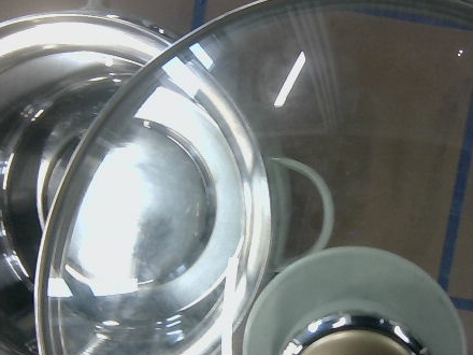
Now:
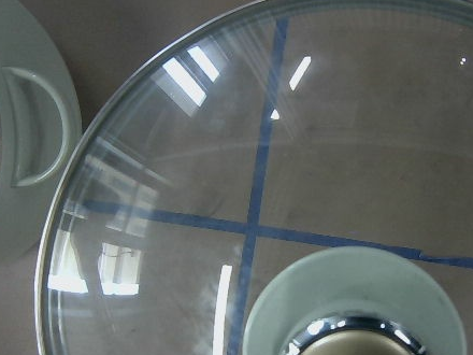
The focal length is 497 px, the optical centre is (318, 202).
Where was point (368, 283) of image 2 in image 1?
moved
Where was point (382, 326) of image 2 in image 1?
moved
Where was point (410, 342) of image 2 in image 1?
moved
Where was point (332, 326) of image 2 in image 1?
moved
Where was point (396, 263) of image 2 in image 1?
moved
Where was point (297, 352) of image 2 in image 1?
moved
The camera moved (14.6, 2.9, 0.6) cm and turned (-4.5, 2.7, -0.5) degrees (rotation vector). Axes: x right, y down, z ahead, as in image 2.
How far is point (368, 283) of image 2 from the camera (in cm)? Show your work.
In image 1: it moved, so can't triangulate
Estimated depth: about 15.4 cm
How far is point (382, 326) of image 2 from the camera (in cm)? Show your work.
In image 1: it moved, so can't triangulate
Estimated depth: about 13.3 cm
